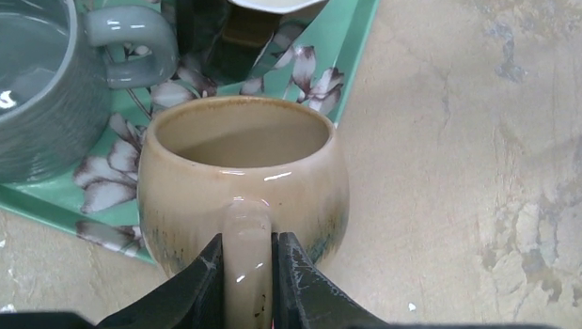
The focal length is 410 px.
### Is the separation between the green floral tray at (356,15) and the camera under 15 cm? (Y/N)
N

### Is the separation between the spot at pixel (62,266) and the camera under 10 cm? (Y/N)
N

### Is the separation between the spot at pixel (9,238) and the camera under 50 cm? (Y/N)
Y

### Is the separation between the glazed beige ceramic mug at (242,180) and the camera under 7.5 cm? (Y/N)
N

### Is the separation between the spot at pixel (228,177) and the camera under 20 cm? (Y/N)
Y

### Is the separation between the spot at pixel (238,29) and the camera under 8 cm? (Y/N)
N

### Which is further off, the spot at pixel (180,219) or the spot at pixel (172,314)? Reply in plain English.
My answer is the spot at pixel (180,219).

### Along the viewing direction, how far away is the spot at pixel (362,38)? Reply in plain English.
29.9 cm or so.

